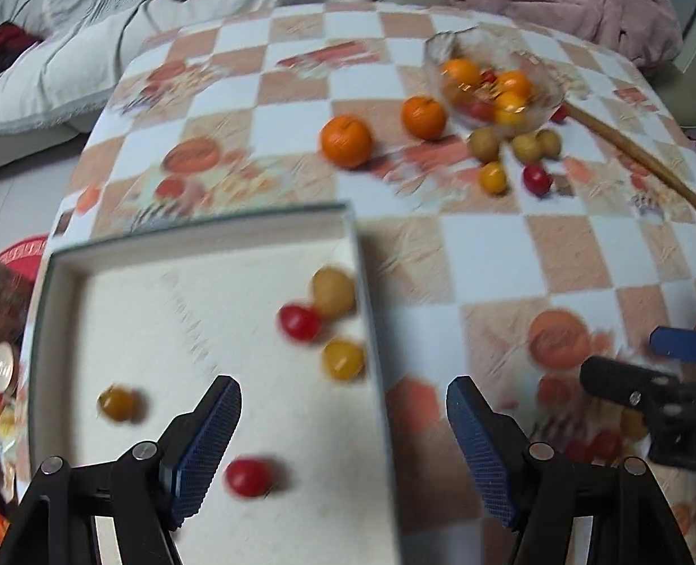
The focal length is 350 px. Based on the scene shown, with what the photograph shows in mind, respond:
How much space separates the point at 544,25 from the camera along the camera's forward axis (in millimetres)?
449

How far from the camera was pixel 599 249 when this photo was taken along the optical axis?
0.217 meters

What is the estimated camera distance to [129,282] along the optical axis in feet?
0.660

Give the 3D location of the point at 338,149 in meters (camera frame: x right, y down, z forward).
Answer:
(-0.006, -0.088, 0.220)

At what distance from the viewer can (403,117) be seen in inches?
9.52

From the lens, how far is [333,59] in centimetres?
30.4

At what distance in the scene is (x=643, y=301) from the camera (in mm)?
200

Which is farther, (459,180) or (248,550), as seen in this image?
(459,180)

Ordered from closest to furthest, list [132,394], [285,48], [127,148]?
1. [132,394]
2. [127,148]
3. [285,48]

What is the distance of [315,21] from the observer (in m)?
0.333

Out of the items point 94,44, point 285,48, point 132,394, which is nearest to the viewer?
point 132,394

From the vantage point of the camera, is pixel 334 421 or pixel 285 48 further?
pixel 285 48

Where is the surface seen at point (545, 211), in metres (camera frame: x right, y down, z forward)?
(0.149, -0.054, 0.230)

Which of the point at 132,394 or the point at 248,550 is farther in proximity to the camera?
the point at 132,394

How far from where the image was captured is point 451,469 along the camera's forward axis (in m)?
0.162

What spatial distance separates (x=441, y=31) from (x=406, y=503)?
1.519 ft

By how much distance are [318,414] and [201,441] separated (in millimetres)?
102

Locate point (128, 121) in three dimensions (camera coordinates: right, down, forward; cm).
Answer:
(-22.3, -16.6, 27.6)

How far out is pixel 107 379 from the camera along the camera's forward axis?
17.4cm

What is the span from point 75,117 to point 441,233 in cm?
119.2

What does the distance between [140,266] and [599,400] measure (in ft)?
1.040

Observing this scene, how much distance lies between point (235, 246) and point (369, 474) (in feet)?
0.504

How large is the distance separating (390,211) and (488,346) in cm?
10.6
